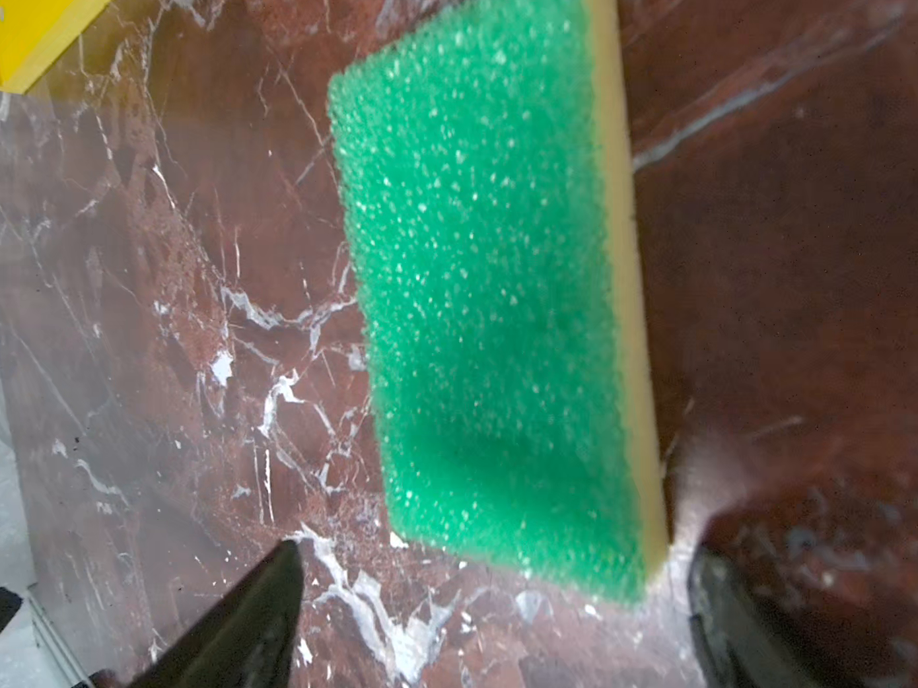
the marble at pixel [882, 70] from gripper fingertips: 109 mm
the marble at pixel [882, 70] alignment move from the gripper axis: 62 mm to the right, 87 mm up
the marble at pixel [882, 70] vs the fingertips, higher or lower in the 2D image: higher
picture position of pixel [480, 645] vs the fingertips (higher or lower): lower
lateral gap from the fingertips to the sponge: 3 mm to the left
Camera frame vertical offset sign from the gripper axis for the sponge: up
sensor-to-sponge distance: 89 mm
